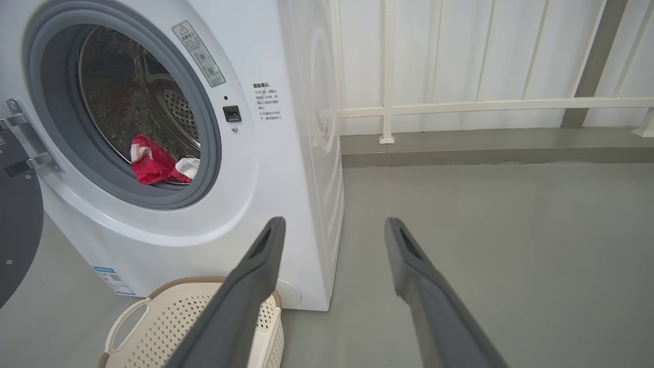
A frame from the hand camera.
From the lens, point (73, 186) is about 0.48 m away.
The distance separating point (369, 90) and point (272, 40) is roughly 0.91 m.
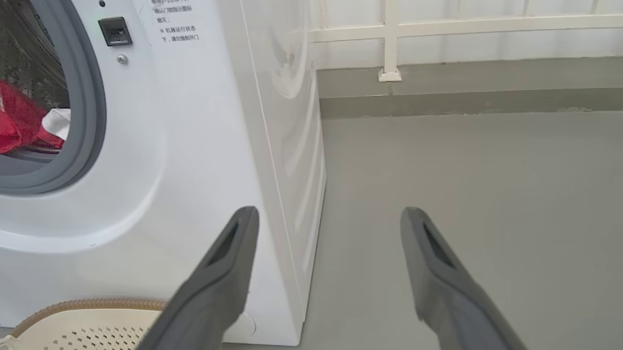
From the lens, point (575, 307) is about 0.53 m away.
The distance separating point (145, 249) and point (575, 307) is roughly 0.60 m.
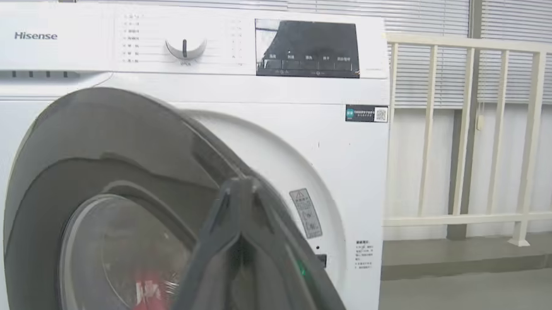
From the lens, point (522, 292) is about 1.30 m away.
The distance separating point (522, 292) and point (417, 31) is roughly 1.14 m.
